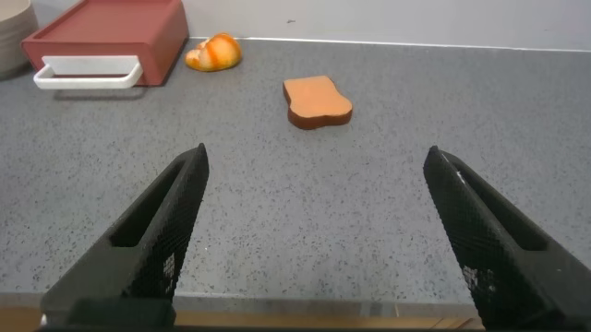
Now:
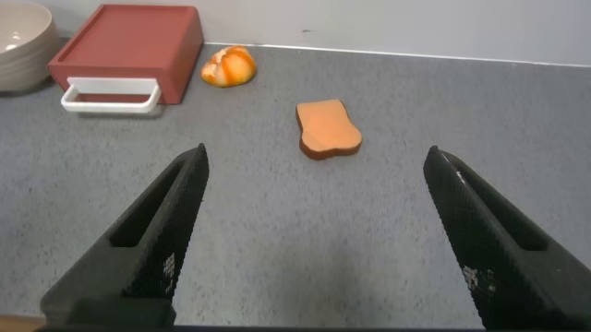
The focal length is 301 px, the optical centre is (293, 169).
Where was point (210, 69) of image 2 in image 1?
[194, 53]
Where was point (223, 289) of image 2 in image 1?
[205, 252]
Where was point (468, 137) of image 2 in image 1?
[460, 108]
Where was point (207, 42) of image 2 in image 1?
[192, 37]
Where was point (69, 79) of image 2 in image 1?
[44, 58]
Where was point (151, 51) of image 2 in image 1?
[134, 31]
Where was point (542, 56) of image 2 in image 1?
[521, 42]
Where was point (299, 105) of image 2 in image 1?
[286, 81]
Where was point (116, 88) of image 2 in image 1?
[95, 66]
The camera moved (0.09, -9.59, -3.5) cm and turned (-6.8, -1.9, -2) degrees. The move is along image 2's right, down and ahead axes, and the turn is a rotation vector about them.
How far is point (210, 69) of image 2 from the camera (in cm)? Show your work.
Same point in image 1: (194, 53)
Lens distortion: small
Without the rotation = (194, 53) rotated by (6.8, 1.9, 2) degrees = (205, 8)
Disparity in y = 8 − 69 = -61 px
Pixels from centre = 8 − 169 = -161 px
Depth = (focal length × move down − pixels from centre × move ahead) ÷ disparity = (301 × (-9.59) − (-161) × (-3.5)) ÷ (-61) = (-2886.59 − 563.5) ÷ (-61) = -3450.09 ÷ (-61) = 56.6 cm
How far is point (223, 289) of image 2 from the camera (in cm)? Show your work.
Same point in image 1: (205, 252)
Lens distortion: small
Without the rotation = (205, 252) rotated by (6.8, 1.9, 2) degrees = (216, 211)
Disparity in y = 211 − 289 = -78 px
Pixels from centre = 211 − 169 = 42 px
Depth = (focal length × move down − pixels from centre × move ahead) ÷ disparity = (301 × (-9.59) − 42 × (-3.5)) ÷ (-78) = (-2886.59 − (-147)) ÷ (-78) = -2739.59 ÷ (-78) = 35.1 cm
